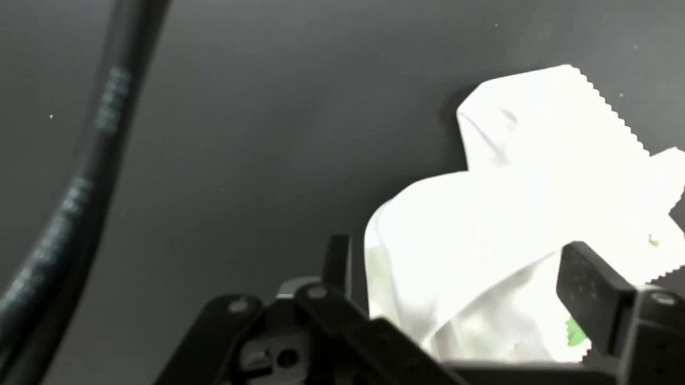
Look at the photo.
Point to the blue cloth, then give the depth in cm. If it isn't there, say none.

none

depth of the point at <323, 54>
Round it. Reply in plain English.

Seen from the camera, the point at <323, 54> lies at a depth of 18 centimetres.

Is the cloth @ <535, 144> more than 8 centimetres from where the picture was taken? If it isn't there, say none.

yep

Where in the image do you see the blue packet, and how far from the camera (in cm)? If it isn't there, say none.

none

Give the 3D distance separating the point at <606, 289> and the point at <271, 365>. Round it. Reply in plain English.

The point at <271, 365> lies at a distance from the point at <606, 289> of about 9 centimetres.

